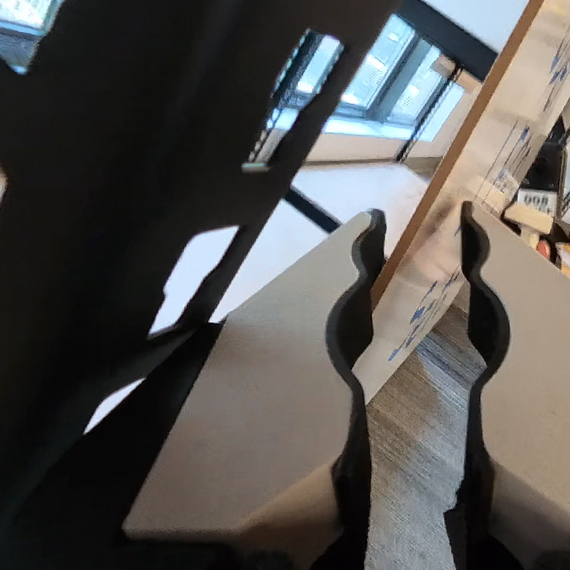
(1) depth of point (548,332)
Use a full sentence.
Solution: Point (548,332) lies at roughly 84 mm from the camera.
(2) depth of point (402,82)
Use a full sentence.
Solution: Point (402,82) lies at roughly 2248 mm from the camera.
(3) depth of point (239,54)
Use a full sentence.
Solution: Point (239,54) lies at roughly 61 mm from the camera.
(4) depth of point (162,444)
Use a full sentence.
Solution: Point (162,444) lies at roughly 82 mm from the camera.
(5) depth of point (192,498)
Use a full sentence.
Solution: Point (192,498) lies at roughly 74 mm from the camera.
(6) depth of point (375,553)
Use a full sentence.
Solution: Point (375,553) lies at roughly 772 mm from the camera.
